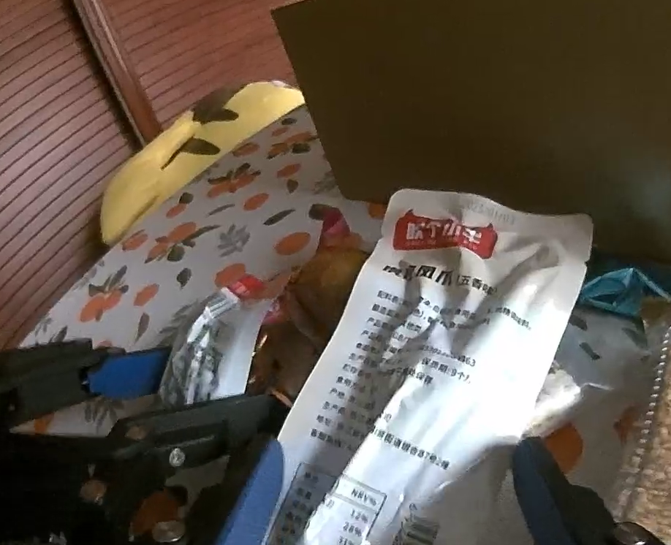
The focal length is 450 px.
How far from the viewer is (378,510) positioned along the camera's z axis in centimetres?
10.1

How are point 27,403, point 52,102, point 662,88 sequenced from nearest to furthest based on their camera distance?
point 662,88 < point 27,403 < point 52,102

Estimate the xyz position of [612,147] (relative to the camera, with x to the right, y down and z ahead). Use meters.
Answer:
(0.098, -0.049, 0.137)

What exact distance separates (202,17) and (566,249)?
0.841 meters

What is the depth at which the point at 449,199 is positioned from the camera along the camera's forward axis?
157 mm

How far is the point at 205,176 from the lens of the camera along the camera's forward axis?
397mm

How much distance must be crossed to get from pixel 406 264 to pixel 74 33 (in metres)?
0.780

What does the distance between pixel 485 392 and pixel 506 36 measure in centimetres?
12.1

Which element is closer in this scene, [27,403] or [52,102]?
[27,403]

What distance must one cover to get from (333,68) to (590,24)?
12.0 cm

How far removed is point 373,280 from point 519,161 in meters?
0.083

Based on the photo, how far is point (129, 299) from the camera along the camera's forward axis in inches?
10.85

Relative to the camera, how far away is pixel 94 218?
0.711 m

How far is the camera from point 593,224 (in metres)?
0.165

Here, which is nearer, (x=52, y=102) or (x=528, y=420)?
(x=528, y=420)

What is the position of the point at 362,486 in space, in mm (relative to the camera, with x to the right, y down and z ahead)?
(6, 53, 104)

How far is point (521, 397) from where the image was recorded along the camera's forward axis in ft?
0.366

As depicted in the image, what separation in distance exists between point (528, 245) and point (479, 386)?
0.171 feet

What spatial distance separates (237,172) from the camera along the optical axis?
375mm

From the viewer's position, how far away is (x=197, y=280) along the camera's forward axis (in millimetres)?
260

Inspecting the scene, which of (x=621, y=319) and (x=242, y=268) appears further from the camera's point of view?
(x=242, y=268)

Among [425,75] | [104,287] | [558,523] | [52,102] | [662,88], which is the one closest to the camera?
[558,523]

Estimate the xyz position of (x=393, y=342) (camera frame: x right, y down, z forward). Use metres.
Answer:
(0.017, 0.020, 0.129)
